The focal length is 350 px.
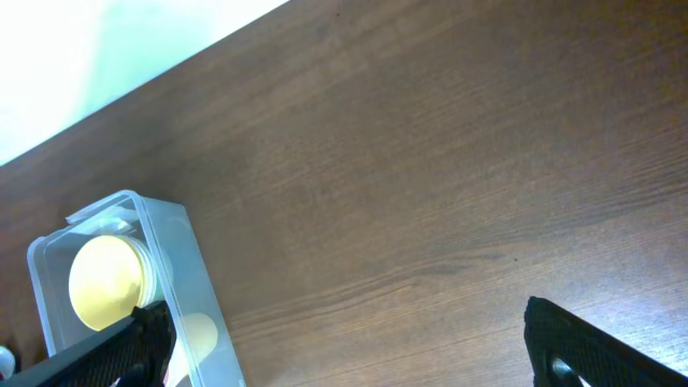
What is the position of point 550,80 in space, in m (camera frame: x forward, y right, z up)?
(0.389, 0.236, 0.126)

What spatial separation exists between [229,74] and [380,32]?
222mm

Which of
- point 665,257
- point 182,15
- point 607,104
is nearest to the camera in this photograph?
point 665,257

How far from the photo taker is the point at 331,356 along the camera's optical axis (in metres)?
0.424

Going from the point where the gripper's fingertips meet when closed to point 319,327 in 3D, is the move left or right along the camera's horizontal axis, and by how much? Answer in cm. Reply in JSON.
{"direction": "left", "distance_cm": 2.6}

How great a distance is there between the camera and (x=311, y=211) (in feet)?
1.475

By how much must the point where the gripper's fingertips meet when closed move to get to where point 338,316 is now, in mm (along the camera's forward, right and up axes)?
(332, -3, -118)

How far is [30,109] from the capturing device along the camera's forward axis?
20.49 inches

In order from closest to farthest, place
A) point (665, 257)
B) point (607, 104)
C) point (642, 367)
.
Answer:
point (642, 367) → point (665, 257) → point (607, 104)

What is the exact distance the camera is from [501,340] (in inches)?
14.81

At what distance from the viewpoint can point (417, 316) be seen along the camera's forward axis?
40.2 cm

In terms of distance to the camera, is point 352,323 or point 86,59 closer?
point 352,323

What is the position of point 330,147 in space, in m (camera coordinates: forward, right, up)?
(0.452, -0.013, 0.057)

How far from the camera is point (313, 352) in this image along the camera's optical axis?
431mm

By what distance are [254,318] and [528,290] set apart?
13.06 inches

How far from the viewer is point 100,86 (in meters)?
0.525

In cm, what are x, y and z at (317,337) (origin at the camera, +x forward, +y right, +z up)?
(43.1, -2.9, -17.9)

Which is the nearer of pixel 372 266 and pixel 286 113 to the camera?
pixel 372 266

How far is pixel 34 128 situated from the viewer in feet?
1.845

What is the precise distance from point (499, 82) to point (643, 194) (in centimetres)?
18.8

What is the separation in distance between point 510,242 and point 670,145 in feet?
0.603

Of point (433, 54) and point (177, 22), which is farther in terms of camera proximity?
point (177, 22)

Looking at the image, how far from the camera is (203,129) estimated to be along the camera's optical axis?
0.507m

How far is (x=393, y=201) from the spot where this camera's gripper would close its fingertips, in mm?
335

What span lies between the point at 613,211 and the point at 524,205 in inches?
3.35

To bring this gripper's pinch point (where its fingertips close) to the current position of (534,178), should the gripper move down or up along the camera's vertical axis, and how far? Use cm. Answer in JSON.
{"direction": "up", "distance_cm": 4.9}

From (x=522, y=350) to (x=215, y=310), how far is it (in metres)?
0.374
